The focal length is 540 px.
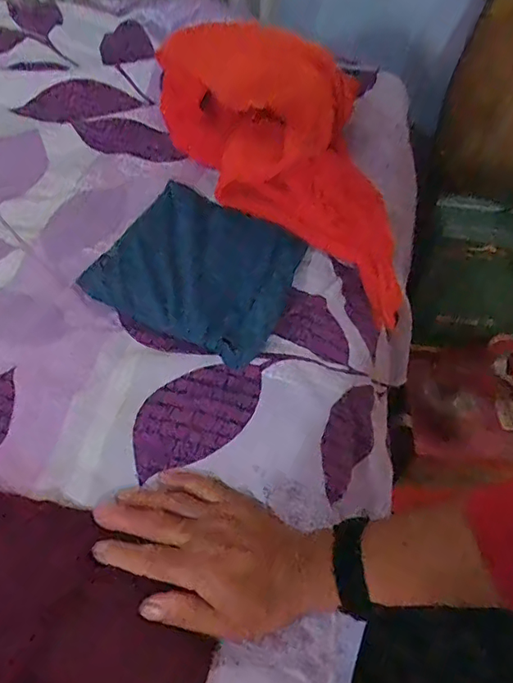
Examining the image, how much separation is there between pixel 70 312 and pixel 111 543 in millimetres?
229

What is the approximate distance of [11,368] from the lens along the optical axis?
1.603 feet

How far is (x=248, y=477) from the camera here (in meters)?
0.453

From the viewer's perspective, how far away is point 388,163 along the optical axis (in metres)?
0.784

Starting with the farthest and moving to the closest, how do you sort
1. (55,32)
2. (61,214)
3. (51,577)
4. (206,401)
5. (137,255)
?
(55,32)
(61,214)
(137,255)
(206,401)
(51,577)

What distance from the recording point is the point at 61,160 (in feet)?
2.111

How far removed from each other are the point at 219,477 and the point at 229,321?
0.461 feet

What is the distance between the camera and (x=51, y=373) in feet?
1.600

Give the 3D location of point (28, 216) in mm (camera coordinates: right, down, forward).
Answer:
(-251, -138, 589)

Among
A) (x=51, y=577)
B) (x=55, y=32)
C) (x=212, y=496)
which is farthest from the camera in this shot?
(x=55, y=32)

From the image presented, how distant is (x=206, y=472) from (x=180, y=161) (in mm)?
375

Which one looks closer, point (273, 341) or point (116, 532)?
point (116, 532)

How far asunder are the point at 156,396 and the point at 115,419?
0.130ft

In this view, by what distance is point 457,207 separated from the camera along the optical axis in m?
0.784

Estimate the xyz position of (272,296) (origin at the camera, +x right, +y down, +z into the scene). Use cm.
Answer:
(1.6, -4.4, 51.9)

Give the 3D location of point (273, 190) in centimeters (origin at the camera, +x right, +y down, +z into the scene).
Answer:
(1.8, -16.5, 58.5)

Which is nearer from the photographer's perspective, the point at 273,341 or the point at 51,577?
the point at 51,577

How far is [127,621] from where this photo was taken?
1.226 feet

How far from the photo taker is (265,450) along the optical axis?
1.522ft

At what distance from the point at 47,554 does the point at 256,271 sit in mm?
302

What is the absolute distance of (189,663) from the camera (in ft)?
1.211

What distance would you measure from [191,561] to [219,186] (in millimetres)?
409
